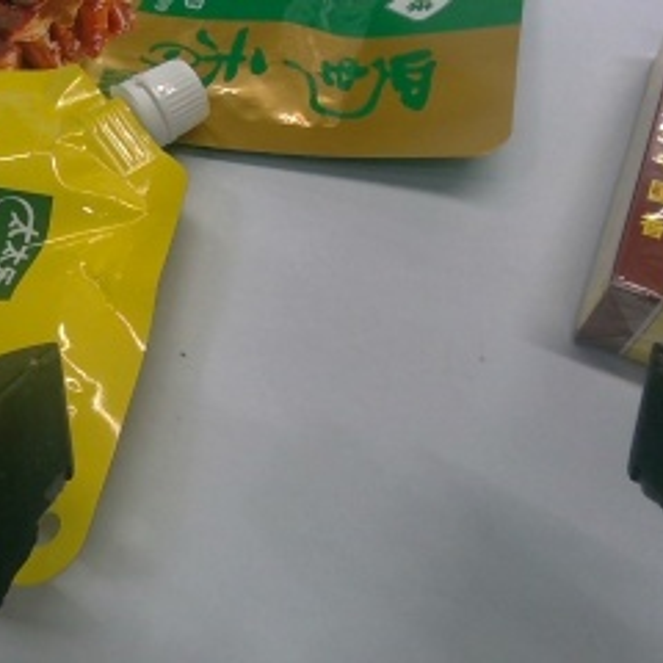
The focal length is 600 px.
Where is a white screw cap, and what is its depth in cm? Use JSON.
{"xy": [164, 98], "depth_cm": 17.5}
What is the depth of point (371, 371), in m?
0.148
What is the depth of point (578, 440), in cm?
13.6
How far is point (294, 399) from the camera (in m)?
0.145
